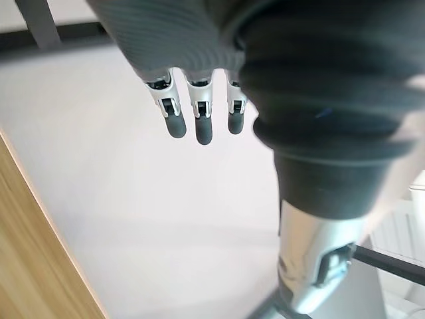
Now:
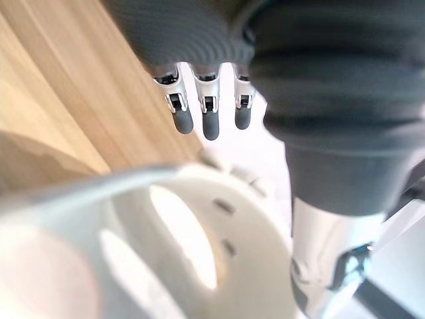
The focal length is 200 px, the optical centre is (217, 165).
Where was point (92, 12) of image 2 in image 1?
[25, 262]
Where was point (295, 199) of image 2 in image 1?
on the gripper
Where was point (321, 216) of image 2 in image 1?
on the gripper
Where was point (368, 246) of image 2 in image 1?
on the gripper
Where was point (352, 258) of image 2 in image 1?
on the gripper
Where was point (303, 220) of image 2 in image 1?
on the gripper
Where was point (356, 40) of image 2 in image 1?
on the gripper
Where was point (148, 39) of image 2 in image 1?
on the gripper
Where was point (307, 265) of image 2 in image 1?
on the gripper
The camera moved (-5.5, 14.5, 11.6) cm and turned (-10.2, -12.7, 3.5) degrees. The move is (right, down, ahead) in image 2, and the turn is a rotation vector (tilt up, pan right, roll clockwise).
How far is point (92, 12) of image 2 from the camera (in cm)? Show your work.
Match in image 1: (25, 262)
Lens distortion: small
Without the rotation = (25, 262) rotated by (10.2, 12.7, -3.5) degrees = (108, 218)
Disparity in y = 218 - 12 = 206 px
Pixels from centre = 218 - 165 = 53 px
Depth = (focal length × move down - pixels from centre × move ahead) / disparity = (200 × 14.5 - 53 × 11.6) / 206 = (2900 - 614.8) / 206 = 2285.2 / 206 = 11.1 cm
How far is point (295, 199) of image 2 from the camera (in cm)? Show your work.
Match in image 1: it moves with the camera, so can't triangulate
Estimated depth ≈ 6.6 cm
